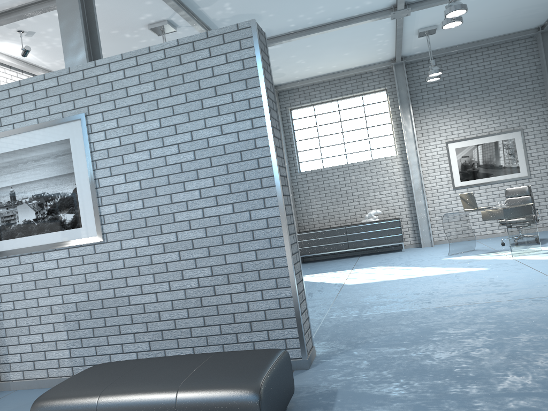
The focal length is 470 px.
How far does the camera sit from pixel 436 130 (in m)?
10.0

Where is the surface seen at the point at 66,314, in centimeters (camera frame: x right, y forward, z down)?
(-165, 378, 87)

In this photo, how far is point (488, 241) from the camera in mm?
9187

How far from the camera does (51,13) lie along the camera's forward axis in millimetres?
5884

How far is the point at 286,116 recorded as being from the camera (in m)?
10.8

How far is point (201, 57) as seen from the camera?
11.4 feet

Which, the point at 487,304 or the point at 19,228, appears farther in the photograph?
the point at 487,304

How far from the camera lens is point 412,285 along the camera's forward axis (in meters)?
5.85

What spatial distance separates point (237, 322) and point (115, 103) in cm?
190

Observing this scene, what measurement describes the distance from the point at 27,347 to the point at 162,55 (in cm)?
258

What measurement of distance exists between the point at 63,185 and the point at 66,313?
102 centimetres

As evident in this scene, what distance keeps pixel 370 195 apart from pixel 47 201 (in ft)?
25.1

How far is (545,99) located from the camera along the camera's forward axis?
9500mm

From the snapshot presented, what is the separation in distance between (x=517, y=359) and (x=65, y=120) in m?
3.62

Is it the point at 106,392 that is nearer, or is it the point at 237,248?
the point at 106,392

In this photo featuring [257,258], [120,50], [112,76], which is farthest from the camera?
[120,50]

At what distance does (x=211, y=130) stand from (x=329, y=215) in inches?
290

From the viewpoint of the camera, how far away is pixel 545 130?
31.2 feet

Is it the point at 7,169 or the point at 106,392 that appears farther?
the point at 7,169

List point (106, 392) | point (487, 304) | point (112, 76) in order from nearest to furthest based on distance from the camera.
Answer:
point (106, 392) < point (112, 76) < point (487, 304)

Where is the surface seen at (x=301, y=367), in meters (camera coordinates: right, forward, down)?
(0.19, 3.32, 1.13)

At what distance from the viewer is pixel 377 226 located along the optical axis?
32.2 feet

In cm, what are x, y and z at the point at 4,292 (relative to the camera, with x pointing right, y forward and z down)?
(-223, 393, 72)
